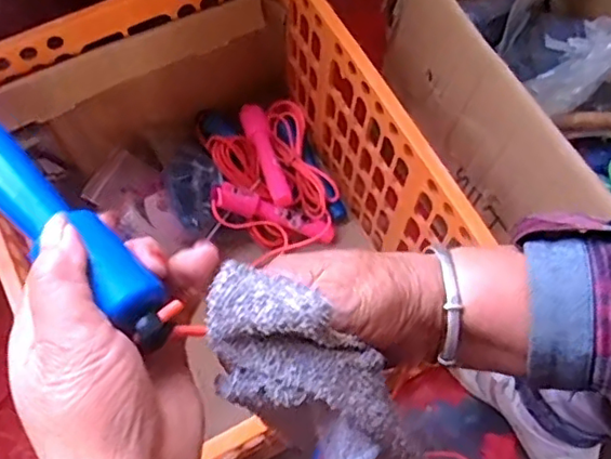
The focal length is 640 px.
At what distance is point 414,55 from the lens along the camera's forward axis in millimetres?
754

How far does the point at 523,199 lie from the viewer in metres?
0.649

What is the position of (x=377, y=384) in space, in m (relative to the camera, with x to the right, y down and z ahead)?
(0.033, 0.071, 0.295)

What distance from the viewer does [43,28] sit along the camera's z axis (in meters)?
0.679

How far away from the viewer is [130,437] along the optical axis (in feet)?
0.765

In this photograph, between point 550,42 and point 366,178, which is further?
point 550,42

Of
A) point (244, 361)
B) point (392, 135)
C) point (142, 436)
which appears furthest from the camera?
point (392, 135)

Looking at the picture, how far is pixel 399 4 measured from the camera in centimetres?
75.0

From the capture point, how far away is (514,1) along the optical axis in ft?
2.705

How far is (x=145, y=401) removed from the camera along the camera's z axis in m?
0.244

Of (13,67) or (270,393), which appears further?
(13,67)

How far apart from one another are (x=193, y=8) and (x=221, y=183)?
0.725 feet

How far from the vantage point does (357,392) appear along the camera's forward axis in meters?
0.282

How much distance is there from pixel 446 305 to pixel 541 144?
34.5cm

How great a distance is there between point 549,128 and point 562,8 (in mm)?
440

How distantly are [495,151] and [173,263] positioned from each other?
47.1 centimetres

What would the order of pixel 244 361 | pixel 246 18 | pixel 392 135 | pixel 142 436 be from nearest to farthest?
pixel 142 436, pixel 244 361, pixel 392 135, pixel 246 18

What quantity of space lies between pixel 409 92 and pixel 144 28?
0.323 meters

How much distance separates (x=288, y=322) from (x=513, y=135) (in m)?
0.447

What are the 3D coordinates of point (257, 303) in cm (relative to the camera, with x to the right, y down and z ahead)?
(-2.0, 3.1, 26.5)

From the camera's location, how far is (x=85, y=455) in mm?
228

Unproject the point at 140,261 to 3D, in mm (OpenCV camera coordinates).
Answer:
(-72, 14, 277)

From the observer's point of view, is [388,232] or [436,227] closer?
[436,227]
